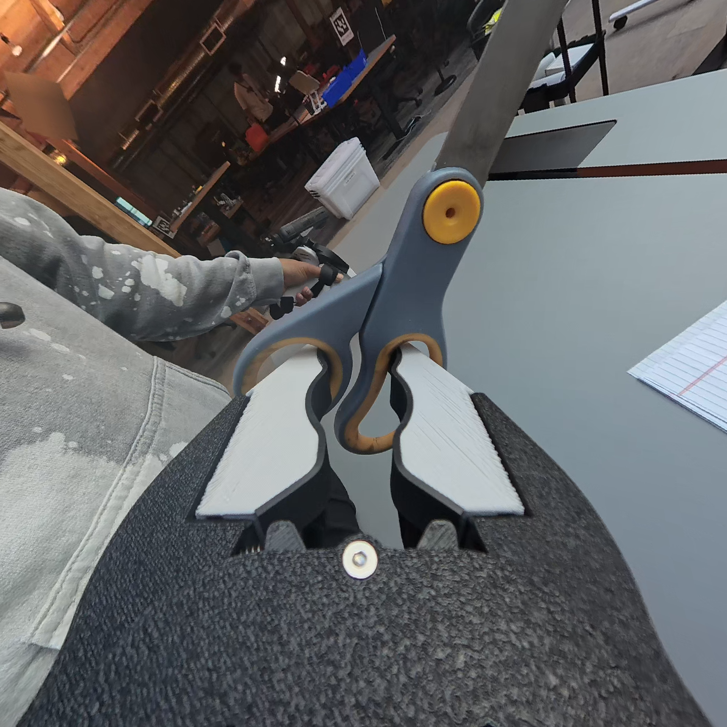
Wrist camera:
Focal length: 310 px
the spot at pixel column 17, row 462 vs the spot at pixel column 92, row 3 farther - The spot at pixel column 92, row 3
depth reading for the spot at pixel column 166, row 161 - 4.73 m
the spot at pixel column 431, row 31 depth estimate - 3.52 m
